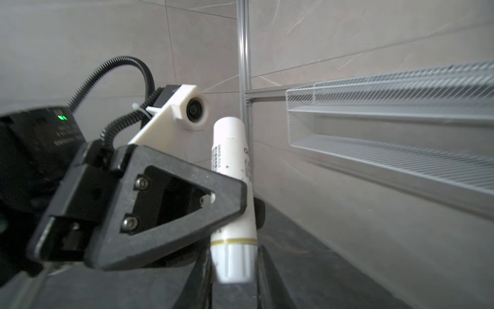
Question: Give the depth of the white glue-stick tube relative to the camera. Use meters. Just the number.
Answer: 0.081

